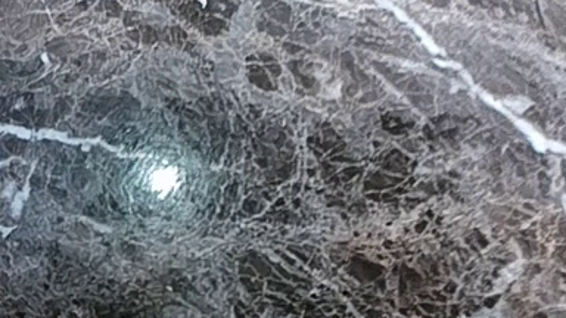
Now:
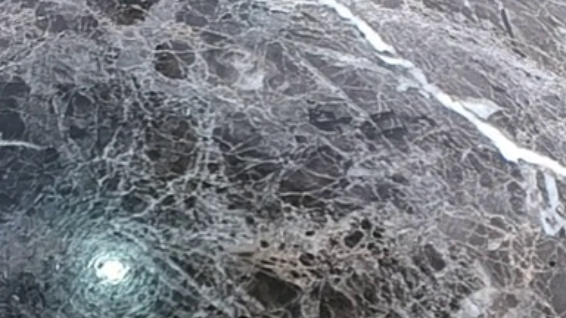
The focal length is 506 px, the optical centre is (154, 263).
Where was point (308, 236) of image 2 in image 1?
[388, 226]
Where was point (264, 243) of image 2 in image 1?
[356, 233]
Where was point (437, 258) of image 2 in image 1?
[482, 238]
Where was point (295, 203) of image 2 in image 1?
[376, 200]
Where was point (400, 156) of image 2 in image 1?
[453, 155]
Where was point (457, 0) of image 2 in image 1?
out of view
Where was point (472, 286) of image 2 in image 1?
[508, 259]
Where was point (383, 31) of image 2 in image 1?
[436, 34]
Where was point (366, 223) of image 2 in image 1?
[429, 212]
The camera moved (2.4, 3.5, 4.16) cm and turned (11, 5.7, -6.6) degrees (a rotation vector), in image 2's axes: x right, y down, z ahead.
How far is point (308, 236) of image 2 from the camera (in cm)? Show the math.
Same point in image 1: (388, 226)
Lens distortion: too large to triangulate
Depth by eye ≈ 13.0 cm
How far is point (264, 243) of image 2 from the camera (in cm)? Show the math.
Same point in image 1: (356, 233)
Lens distortion: too large to triangulate
Depth by eye ≈ 13.2 cm
